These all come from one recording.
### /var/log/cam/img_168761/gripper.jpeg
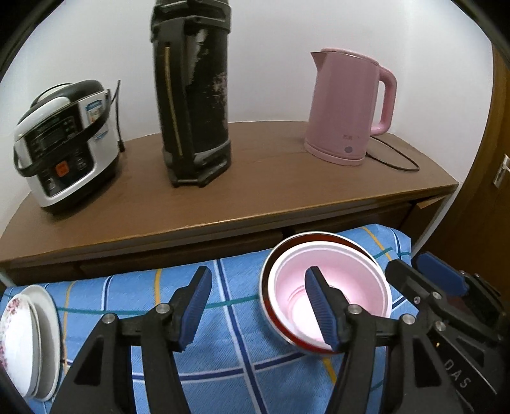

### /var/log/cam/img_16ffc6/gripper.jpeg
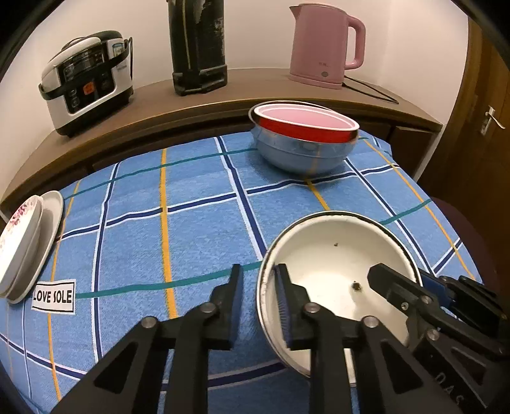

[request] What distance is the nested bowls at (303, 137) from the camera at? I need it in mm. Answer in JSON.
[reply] {"value_mm": 156}
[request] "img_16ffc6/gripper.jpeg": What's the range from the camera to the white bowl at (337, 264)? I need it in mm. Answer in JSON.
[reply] {"value_mm": 142}
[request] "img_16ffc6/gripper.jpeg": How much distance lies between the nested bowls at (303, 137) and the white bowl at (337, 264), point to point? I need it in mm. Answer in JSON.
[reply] {"value_mm": 110}
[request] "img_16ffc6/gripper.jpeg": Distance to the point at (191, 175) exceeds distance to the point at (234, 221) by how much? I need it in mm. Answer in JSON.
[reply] {"value_mm": 36}
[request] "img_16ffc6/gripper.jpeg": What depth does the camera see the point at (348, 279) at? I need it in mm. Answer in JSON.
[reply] {"value_mm": 140}
